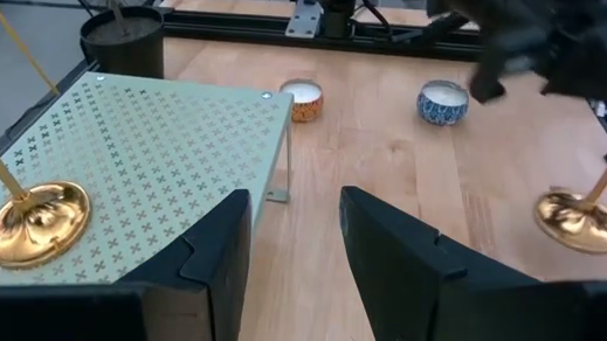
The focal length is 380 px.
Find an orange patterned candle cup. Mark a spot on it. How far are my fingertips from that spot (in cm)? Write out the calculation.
Where the fingertips would meet: pixel (292, 200), depth: about 11.0 cm
Orange patterned candle cup: pixel (304, 89), depth: about 51.4 cm
Ahead = object depth - fingertip depth = 51.4 - 11.0 = 40.4 cm
Right of the fingertips: about 5.4 cm
Down from the fingertips: about -8.0 cm
Total distance = sqrt(ahead^2 + right^2 + down^2) = sqrt(40.4^2 + 5.4^2 + (-8.0)^2) = 41.5 cm
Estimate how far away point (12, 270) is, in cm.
22.6
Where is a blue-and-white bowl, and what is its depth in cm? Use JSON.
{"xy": [442, 97], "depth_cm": 48.4}
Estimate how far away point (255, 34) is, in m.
0.665
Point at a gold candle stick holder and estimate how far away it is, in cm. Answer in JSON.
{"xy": [39, 223], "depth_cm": 23.6}
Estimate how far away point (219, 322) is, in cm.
6.5
